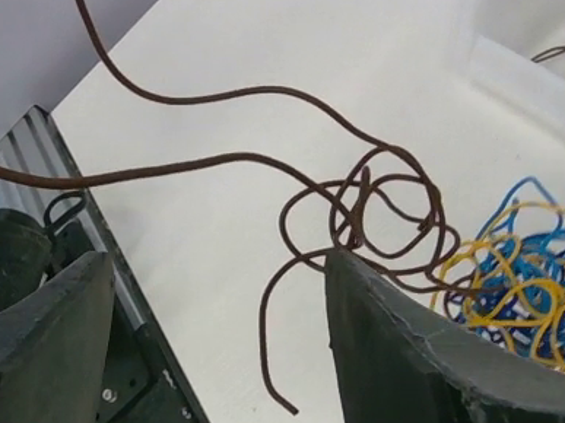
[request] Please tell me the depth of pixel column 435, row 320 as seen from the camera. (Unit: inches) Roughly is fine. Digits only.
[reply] 4
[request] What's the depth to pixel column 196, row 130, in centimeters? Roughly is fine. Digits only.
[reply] 57
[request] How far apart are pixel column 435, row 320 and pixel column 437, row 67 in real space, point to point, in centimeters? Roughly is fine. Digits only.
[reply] 39
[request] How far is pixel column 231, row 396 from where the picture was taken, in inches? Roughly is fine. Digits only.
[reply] 17
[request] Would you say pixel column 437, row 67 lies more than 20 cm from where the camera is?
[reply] yes
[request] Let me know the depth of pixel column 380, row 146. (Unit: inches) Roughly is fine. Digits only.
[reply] 18
